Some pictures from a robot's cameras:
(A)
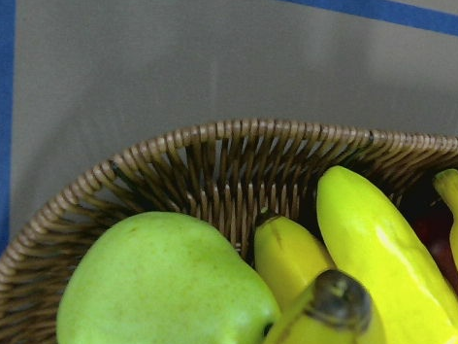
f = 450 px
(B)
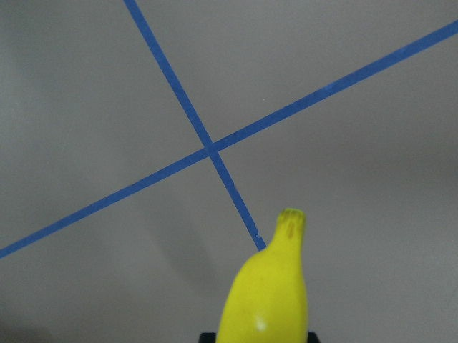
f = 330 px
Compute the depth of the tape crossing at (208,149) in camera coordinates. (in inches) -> 13.1 inches
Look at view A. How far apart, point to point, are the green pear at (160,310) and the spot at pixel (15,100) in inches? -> 4.2 inches
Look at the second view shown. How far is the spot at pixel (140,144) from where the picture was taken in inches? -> 13.5 inches
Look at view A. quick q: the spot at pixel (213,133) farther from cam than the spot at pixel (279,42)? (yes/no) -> no
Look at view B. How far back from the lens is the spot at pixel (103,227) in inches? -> 14.8 inches
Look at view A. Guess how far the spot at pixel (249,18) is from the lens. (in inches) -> 8.0 inches
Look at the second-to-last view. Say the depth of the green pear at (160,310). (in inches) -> 6.1 inches
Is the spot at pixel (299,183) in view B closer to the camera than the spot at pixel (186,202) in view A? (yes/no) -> no
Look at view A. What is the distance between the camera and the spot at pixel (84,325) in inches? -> 6.2 inches
